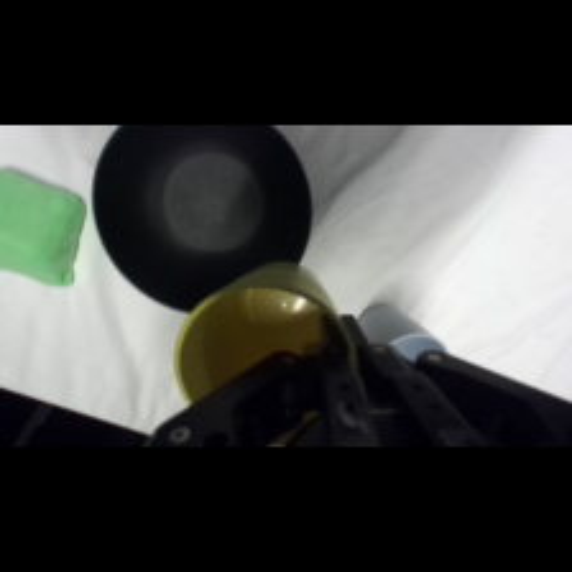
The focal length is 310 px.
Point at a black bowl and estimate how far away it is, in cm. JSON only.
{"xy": [182, 213], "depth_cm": 30.4}
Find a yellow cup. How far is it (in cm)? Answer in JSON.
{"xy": [284, 317], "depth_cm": 20.1}
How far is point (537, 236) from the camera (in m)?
0.348
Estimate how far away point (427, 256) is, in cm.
34.8
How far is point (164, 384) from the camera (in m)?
0.388
